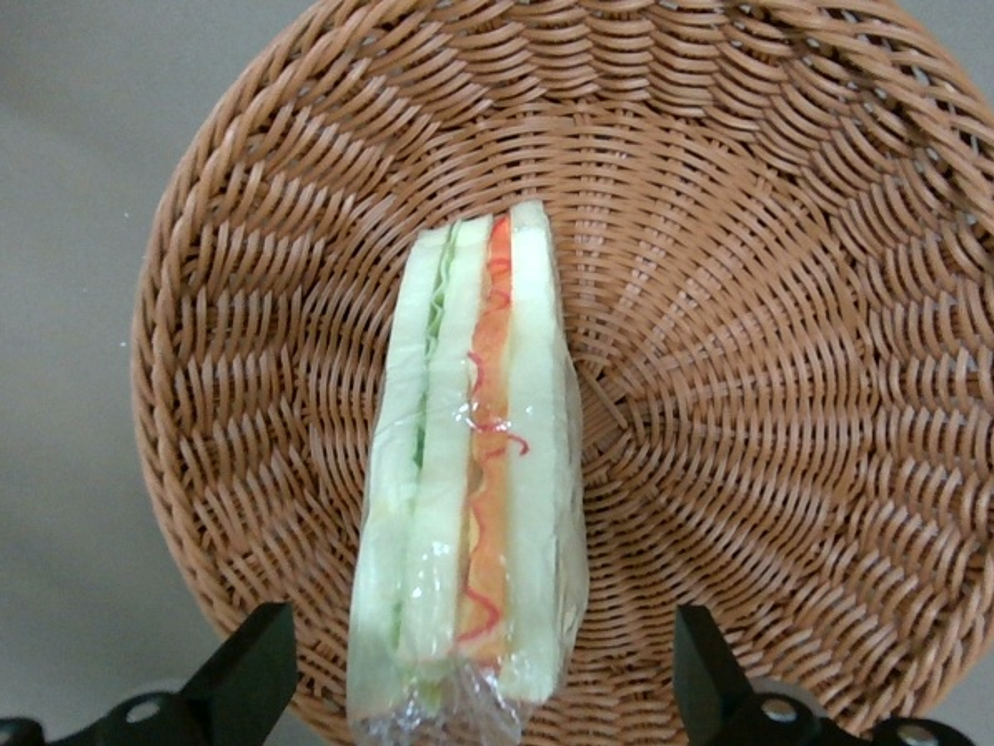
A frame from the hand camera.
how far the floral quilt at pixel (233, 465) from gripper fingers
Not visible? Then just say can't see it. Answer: can't see it
